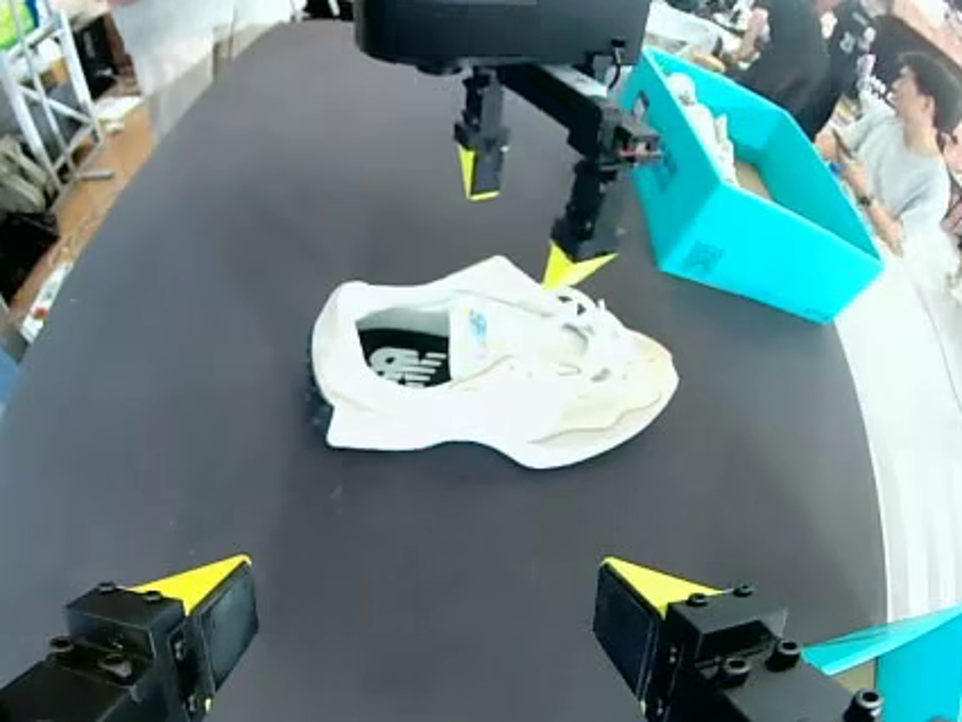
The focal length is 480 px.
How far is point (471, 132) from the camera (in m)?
0.238
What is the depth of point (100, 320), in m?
0.380
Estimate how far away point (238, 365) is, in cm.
37.5
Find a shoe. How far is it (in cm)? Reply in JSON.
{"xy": [487, 370], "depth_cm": 28.5}
